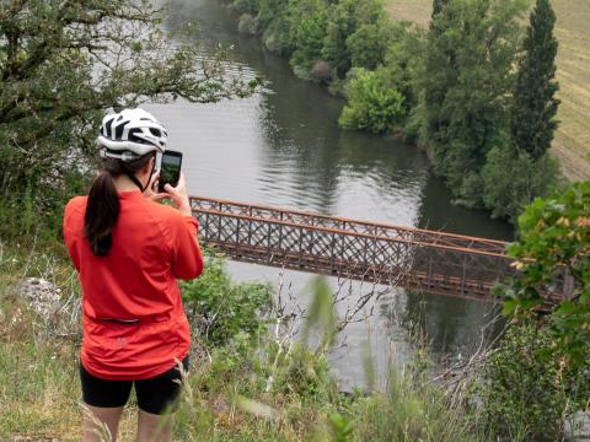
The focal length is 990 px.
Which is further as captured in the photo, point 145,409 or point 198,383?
point 198,383

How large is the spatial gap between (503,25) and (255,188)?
1546 cm

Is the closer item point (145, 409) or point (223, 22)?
point (145, 409)

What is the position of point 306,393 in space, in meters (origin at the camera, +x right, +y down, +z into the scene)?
(0.05, 0.73, 4.20)

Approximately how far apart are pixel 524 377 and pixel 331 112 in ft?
134

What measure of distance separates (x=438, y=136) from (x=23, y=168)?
35.9m

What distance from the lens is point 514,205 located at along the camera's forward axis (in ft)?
134

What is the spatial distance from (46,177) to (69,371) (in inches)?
350

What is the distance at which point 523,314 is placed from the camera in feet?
15.5

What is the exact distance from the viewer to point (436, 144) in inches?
1888

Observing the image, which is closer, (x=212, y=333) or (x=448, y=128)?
(x=212, y=333)

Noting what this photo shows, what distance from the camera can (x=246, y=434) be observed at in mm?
4656

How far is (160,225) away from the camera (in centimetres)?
348

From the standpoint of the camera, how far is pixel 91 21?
1431 centimetres

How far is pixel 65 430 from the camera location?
15.9 feet

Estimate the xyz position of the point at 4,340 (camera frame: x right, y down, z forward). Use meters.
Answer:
(-1.86, 0.77, 6.29)

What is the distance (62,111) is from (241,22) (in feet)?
185

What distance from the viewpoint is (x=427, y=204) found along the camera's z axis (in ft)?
140

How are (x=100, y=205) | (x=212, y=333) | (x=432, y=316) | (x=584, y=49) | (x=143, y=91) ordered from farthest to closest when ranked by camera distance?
(x=584, y=49) > (x=432, y=316) > (x=143, y=91) > (x=212, y=333) > (x=100, y=205)

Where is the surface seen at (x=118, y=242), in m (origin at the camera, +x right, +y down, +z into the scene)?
(-0.62, 0.08, 3.48)

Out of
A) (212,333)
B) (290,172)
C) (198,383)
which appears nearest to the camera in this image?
(198,383)

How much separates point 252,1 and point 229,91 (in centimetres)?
5905

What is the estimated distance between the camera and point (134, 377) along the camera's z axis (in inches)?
138
